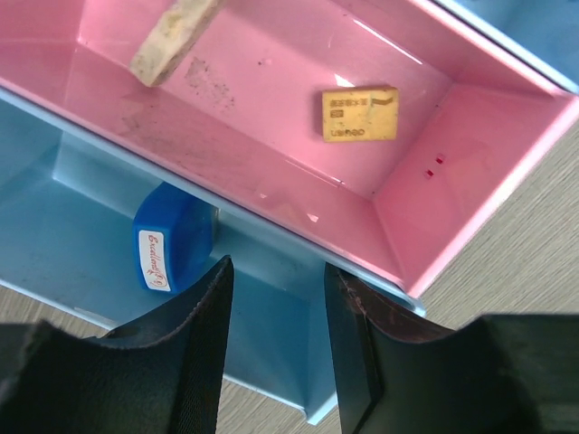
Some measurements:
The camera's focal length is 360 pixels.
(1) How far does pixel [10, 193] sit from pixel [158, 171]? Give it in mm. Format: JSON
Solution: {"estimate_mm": 108}
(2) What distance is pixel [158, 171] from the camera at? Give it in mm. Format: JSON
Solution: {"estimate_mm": 114}
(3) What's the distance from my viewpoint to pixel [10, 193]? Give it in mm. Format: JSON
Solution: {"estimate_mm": 170}
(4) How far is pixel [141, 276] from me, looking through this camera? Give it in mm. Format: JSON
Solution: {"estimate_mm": 154}
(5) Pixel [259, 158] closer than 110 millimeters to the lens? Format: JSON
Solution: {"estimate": false}
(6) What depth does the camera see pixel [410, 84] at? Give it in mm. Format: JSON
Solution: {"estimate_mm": 162}
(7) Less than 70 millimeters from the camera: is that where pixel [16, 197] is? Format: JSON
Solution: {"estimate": false}
